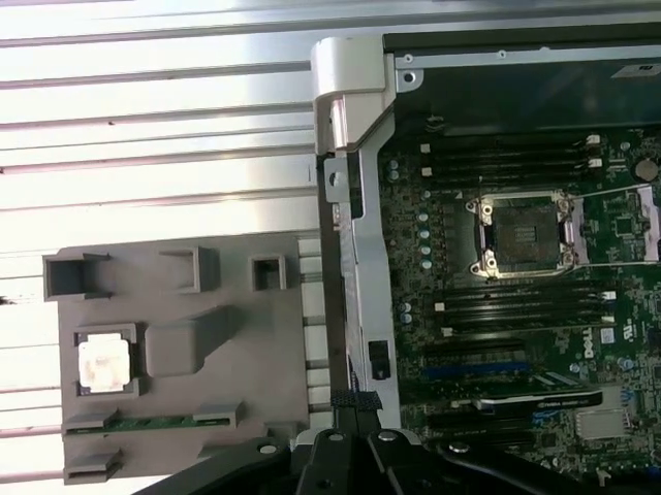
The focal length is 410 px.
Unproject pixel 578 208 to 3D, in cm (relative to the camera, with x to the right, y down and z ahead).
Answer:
(21.5, -3.8, 35.1)

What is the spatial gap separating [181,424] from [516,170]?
0.366 meters

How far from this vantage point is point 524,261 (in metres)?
0.359

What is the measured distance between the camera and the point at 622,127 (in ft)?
1.201

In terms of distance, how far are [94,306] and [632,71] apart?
0.446 meters

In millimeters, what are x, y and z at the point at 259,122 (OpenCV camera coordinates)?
(-66, -121, 379)

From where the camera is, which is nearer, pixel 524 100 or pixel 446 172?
pixel 524 100

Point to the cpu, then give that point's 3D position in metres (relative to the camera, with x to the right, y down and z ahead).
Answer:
[104, 364], at (-0.193, 0.096, 0.346)

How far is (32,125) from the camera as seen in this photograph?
1.227ft

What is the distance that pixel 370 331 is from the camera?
0.675ft

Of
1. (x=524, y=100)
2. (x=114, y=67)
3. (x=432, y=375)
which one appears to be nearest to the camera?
(x=524, y=100)

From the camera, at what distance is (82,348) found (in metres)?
0.346

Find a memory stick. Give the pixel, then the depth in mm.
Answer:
(156, 421), 352 mm

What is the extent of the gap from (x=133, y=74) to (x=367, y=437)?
0.391 meters

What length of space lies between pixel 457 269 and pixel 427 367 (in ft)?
0.294

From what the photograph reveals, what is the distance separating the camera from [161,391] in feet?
1.185

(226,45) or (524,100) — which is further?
(226,45)

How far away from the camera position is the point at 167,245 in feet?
1.206

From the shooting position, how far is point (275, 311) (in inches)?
14.47
